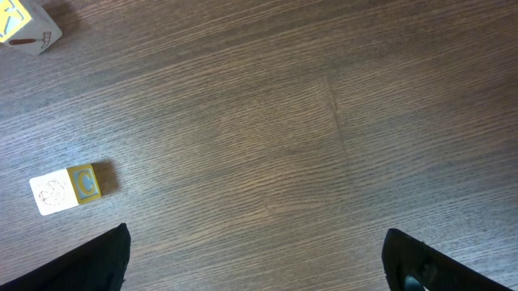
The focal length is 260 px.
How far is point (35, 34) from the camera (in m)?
0.203
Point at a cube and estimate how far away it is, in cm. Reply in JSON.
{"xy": [65, 188], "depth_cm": 19.4}
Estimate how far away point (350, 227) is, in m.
0.223
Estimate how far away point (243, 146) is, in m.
0.222
